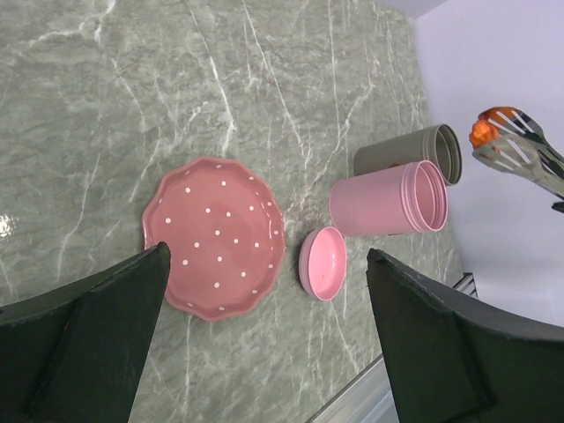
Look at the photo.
What is the lateral distance, with direction, from the gripper tips to the pink dotted plate at (x=216, y=215) (centimetres)? Answer: Close to 7.7 centimetres left.
what's the forward distance to the pink dotted plate at (x=216, y=215) from the fingertips along the approach axis
Use centimetres. Answer: About 19.1 centimetres.
